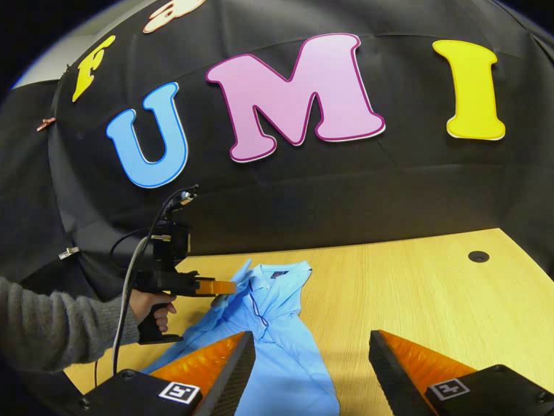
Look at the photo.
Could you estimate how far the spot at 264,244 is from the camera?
About 0.699 metres.
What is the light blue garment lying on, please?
On a wooden table
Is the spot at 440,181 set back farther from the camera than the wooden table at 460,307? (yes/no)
Yes.
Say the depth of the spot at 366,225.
About 0.565 metres.
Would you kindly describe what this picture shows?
A light blue shirt lies on a wooden table while a hand in a grey sleeve holds a black gripper with an orange tip to it, in front of a black backdrop with large colourful letters, and two more orange and black gripper fingers reach in from the bottom.
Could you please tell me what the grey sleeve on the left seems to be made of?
Knitted fabric
